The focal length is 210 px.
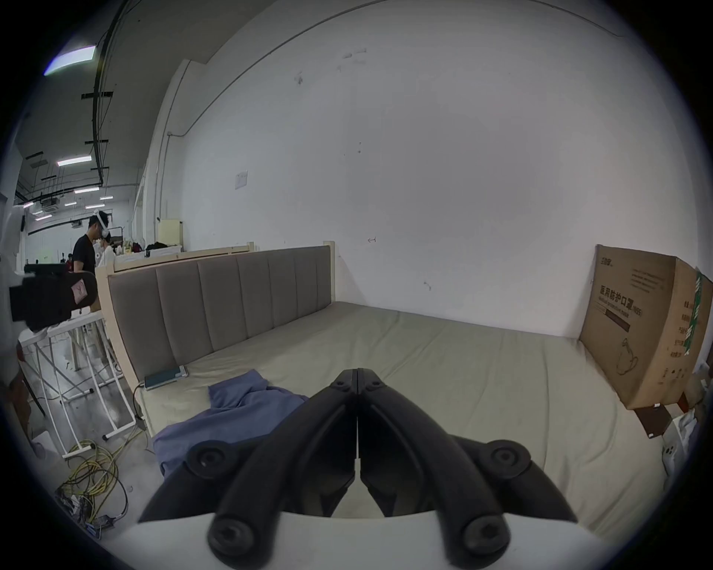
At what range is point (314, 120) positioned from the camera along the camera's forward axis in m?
1.19

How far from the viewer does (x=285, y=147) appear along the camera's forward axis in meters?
1.36

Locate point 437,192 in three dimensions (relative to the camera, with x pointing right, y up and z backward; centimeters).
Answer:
(40.8, 47.2, -94.9)

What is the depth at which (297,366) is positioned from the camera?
0.63m

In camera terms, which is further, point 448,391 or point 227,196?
point 227,196

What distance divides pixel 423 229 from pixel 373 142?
59.6cm

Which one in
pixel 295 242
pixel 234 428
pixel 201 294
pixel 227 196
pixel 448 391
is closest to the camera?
pixel 234 428

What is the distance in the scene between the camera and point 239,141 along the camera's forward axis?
1638 millimetres

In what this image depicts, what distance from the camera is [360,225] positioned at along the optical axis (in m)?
1.20

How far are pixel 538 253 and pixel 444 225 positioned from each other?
50.1cm

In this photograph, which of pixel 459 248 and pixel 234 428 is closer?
pixel 234 428

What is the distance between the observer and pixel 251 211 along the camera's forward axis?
1671 millimetres

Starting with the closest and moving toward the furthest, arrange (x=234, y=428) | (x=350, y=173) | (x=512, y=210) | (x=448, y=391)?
1. (x=234, y=428)
2. (x=448, y=391)
3. (x=512, y=210)
4. (x=350, y=173)

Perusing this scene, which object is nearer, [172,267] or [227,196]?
[172,267]

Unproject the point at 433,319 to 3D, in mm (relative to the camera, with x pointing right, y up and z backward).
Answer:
(395, -174, -1031)

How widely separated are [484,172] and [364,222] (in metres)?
0.71

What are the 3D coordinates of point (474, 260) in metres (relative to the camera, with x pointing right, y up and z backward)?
(0.577, 0.124, -0.929)

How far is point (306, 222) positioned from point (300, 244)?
16.3 centimetres

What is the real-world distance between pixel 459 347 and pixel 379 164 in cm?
101.3

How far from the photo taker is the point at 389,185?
1.06m

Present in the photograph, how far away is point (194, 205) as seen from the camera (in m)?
2.40

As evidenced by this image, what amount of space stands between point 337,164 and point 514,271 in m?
1.18

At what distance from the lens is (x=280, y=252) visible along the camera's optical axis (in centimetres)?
92.4
